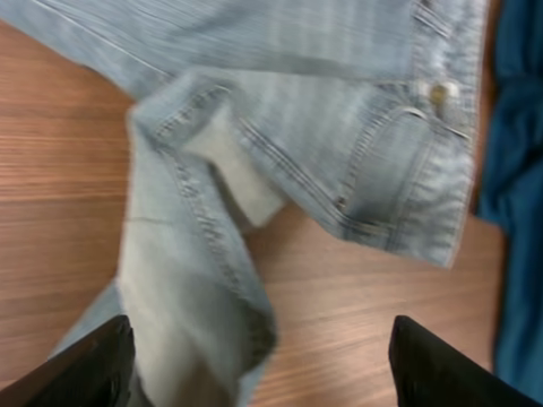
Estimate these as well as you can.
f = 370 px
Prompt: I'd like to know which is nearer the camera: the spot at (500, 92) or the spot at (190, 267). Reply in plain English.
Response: The spot at (190, 267) is the nearer one.

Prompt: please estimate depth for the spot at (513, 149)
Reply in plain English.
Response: That's 408 millimetres.

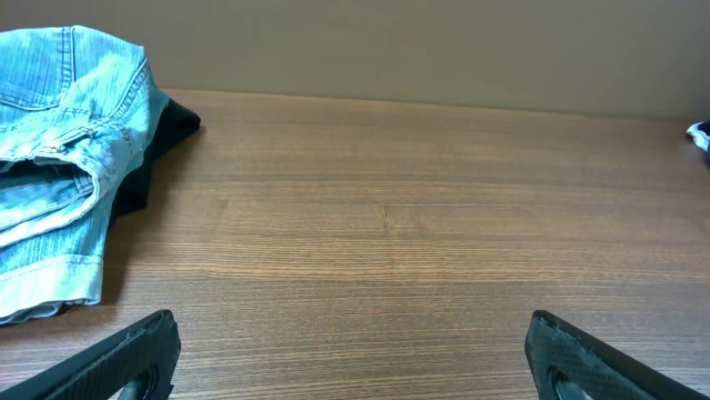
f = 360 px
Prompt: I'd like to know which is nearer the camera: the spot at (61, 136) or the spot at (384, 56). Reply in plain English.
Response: The spot at (61, 136) is the nearer one.

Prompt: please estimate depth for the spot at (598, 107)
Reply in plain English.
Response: That's 651 millimetres.

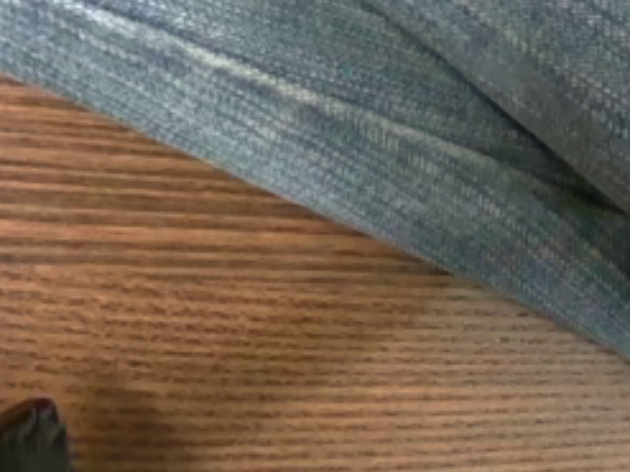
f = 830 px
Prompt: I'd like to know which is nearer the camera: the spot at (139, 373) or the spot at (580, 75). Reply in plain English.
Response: The spot at (580, 75) is the nearer one.

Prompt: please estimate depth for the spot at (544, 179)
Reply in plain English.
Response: That's 110 millimetres.

